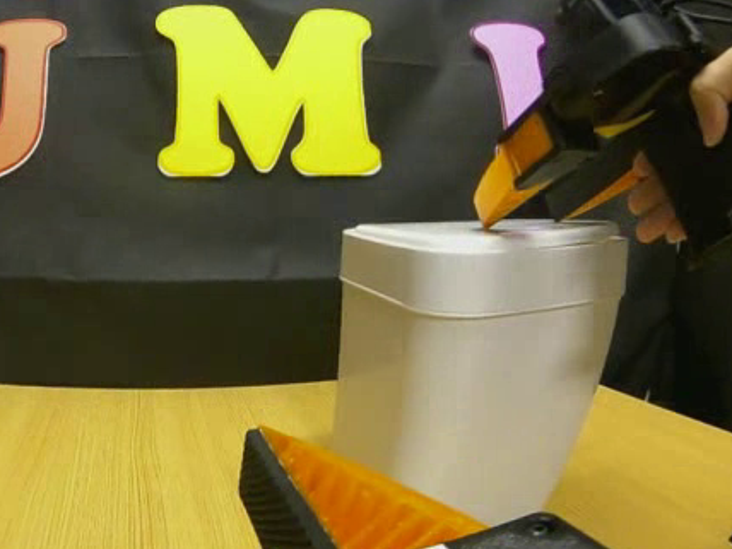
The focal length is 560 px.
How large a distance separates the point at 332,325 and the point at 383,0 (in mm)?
596

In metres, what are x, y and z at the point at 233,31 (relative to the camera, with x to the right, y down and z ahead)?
(-0.167, -0.398, 0.708)

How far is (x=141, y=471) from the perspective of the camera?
45.1cm

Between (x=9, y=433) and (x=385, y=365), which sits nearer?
(x=385, y=365)

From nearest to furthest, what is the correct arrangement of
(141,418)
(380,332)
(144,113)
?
(380,332) → (141,418) → (144,113)

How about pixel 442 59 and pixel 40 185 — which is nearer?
pixel 40 185

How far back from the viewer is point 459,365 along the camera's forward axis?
0.326 meters

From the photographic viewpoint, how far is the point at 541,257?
1.057 ft

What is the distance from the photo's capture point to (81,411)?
0.551 meters

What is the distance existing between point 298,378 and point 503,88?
2.116 ft

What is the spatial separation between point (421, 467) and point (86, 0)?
2.512 ft

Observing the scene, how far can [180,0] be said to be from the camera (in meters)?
0.671

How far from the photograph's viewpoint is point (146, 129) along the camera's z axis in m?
0.663

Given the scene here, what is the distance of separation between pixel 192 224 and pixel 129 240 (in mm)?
88

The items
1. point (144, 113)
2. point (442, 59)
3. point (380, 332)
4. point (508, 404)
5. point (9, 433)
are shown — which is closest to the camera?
point (508, 404)

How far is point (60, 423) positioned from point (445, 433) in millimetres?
419

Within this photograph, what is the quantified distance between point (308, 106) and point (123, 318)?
430 mm

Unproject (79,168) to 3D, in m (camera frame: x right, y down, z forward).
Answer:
(-0.364, -0.156, 0.621)

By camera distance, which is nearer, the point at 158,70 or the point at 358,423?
the point at 358,423

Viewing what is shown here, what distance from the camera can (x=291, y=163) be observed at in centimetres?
75.5

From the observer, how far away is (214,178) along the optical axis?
2.310ft

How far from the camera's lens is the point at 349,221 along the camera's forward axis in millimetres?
799

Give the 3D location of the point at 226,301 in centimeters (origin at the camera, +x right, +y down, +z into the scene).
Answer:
(-18.2, 4.2, 70.6)
